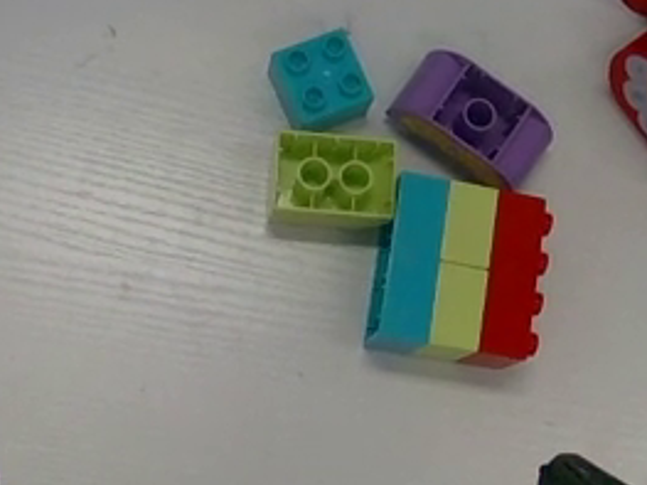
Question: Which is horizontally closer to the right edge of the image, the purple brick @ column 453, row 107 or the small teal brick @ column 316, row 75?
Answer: the purple brick

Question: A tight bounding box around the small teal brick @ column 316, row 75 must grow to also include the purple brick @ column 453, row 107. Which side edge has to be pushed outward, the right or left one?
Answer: right

